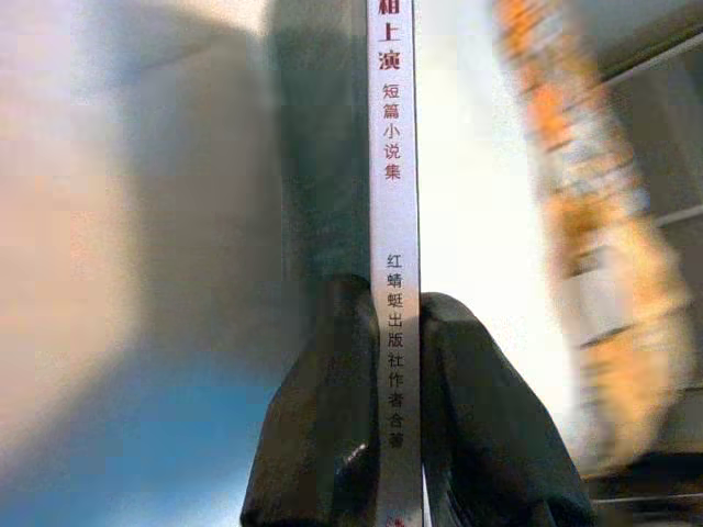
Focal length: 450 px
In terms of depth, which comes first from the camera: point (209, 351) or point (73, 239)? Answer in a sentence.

Looking at point (209, 351) and point (73, 239), the camera sits closer to point (73, 239).

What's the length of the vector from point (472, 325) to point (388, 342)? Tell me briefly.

Going straight from point (472, 325) to point (388, 342) covers 0.015 meters.

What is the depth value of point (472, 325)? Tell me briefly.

The depth of point (472, 325) is 0.074 meters.

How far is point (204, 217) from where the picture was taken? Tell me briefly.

The range from the camera to point (204, 217) is 0.161 meters.

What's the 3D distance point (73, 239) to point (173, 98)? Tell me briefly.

The distance from point (73, 239) to point (173, 98) is 0.068 meters.

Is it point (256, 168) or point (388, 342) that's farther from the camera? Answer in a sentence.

Of point (256, 168) and point (388, 342), the one farther from the camera is point (256, 168).

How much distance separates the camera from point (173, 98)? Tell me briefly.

The photo places point (173, 98) at a depth of 0.164 meters.

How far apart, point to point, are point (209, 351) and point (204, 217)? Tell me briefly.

The straight-line distance between point (209, 351) and point (204, 217) is 0.048 meters.

